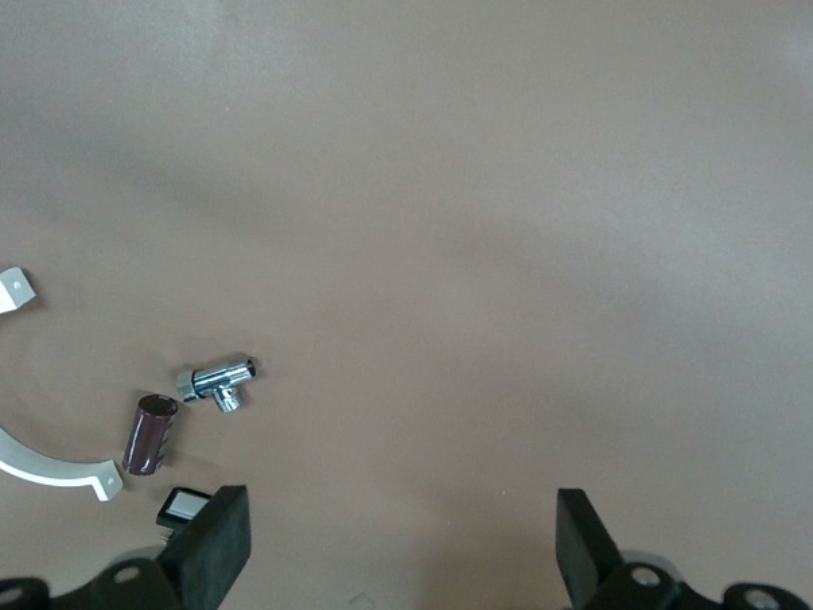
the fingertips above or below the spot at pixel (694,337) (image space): below
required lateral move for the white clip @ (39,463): left
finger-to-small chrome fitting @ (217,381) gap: 29.3 cm
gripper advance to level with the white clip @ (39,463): 26.3 cm
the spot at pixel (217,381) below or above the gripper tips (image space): above
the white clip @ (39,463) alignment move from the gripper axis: left: 32.2 cm, then down: 8.2 cm
